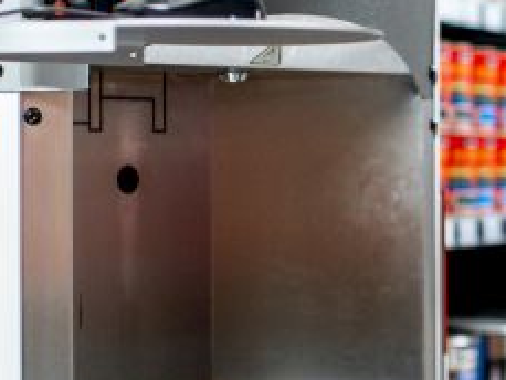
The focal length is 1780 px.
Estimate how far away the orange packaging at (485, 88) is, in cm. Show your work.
Edge pixels: (487, 47), (485, 129)
Real span ≈ 15.2 cm
Apparent span = √((487 - 485)² + (129 - 47)²) = 82 px
Depth = focal length × real span / apparent span = 1780 × 15.2 / 82 = 330.0 cm
